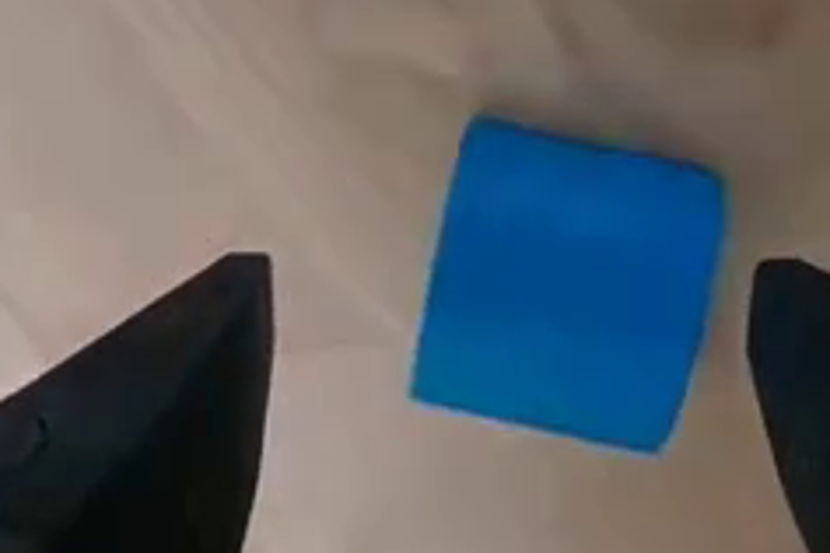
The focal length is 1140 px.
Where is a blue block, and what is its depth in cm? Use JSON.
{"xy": [569, 281], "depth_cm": 11.6}
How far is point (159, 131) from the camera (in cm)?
13.9
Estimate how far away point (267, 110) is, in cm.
13.3
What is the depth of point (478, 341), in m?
0.121
